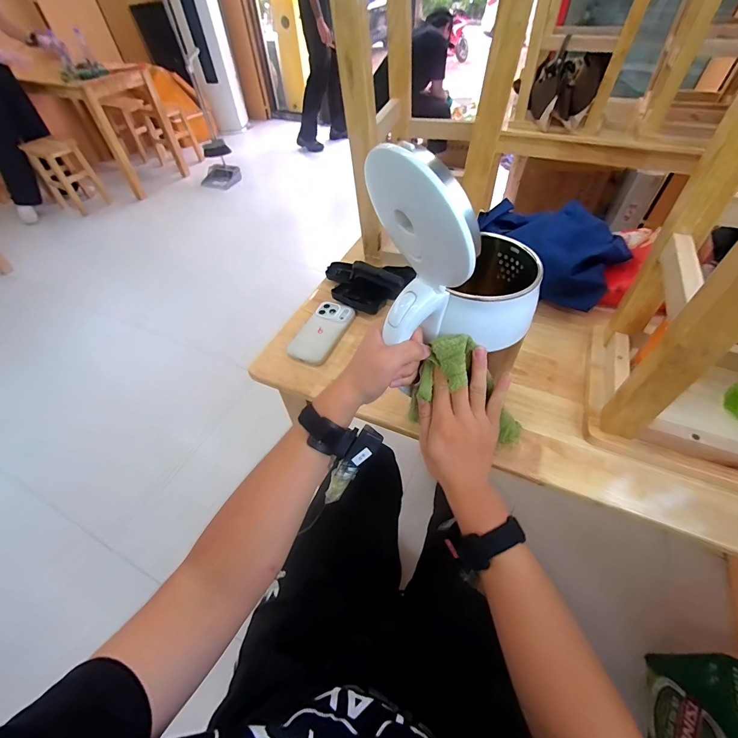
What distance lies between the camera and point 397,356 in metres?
0.362

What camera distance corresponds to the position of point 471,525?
0.384 meters

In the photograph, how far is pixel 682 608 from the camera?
91.1 cm

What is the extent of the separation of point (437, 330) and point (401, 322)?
56 millimetres

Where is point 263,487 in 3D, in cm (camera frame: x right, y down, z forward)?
(-11.7, 13.2, 38.2)

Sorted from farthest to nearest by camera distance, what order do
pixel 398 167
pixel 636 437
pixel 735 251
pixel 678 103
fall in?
pixel 678 103
pixel 636 437
pixel 735 251
pixel 398 167

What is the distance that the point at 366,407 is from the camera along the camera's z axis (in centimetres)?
53.5

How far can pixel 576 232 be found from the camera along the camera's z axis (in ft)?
2.075

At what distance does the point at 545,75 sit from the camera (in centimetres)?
120.0

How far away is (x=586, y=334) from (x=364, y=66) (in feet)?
1.819

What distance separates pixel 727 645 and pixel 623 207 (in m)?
1.906

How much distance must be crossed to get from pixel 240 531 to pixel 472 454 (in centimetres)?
27.1

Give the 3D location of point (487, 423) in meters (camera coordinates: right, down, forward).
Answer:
(0.140, 0.064, 0.406)

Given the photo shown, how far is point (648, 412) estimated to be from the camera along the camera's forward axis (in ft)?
1.364

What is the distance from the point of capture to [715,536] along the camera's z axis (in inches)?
15.25

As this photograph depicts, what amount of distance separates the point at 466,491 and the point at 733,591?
108.9 cm

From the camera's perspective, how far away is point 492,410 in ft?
1.334

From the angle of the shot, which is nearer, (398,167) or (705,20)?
(398,167)

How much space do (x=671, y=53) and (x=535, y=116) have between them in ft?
1.451

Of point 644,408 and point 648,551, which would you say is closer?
point 644,408

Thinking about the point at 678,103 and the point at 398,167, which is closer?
the point at 398,167

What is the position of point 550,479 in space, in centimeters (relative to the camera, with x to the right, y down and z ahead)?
(24.4, 14.8, 46.2)

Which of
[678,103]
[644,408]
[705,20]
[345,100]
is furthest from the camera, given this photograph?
[678,103]
